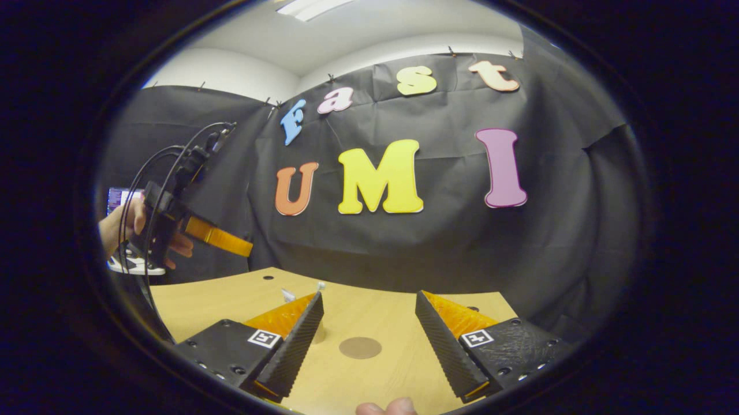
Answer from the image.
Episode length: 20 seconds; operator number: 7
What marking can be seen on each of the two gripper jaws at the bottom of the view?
Each has a small square black-and-white marker on it.
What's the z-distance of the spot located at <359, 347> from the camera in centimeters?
Its depth is about 32.4 cm.
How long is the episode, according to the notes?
20 seconds
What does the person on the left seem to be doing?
They seem to be holding up a hand-held gripper device beside the table, perhaps to demonstrate a task with it.
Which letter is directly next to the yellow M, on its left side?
The orange U
